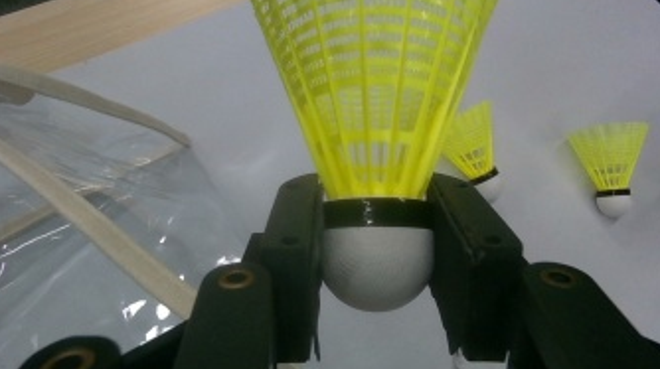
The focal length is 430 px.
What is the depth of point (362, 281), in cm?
8.8
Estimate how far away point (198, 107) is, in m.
0.375
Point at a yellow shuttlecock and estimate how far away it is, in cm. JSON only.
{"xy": [469, 147], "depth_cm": 35.8}
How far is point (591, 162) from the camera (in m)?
0.383
